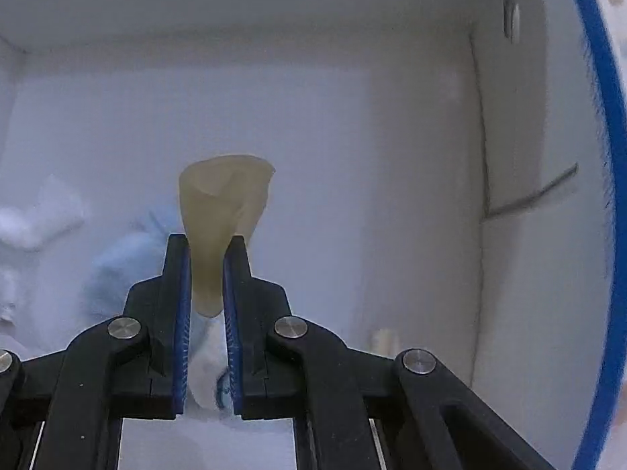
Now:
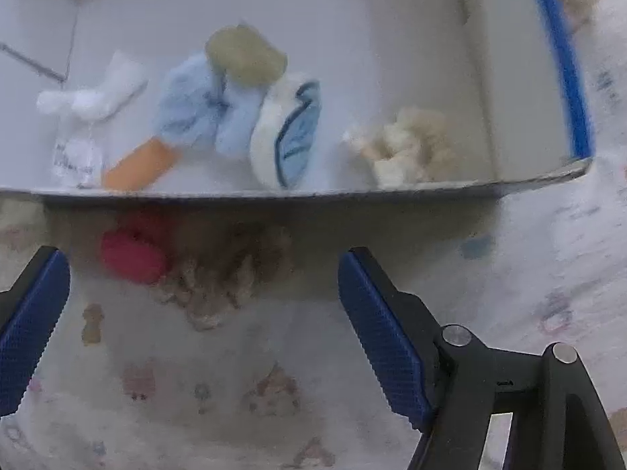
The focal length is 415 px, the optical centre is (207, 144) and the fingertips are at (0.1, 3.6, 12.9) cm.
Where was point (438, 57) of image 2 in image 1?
[441, 261]
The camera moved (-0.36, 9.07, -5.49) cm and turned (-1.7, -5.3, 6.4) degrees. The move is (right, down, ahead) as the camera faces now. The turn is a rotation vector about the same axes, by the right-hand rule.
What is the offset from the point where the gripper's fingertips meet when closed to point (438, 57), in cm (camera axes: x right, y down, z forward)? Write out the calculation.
Same point in image 1: (441, 261)
Lens distortion: too large to triangulate
Estimated depth ≈ 21.8 cm
Right of the camera ≈ 14.0 cm
Down from the camera ≈ -5.3 cm
From the fingertips = (right, down, depth) - fingertips = (14.0, -5.3, 21.8) - (0.1, 3.6, 12.9) = (13.9, -8.9, 8.9) cm
Is that point where the fingertips would close? no
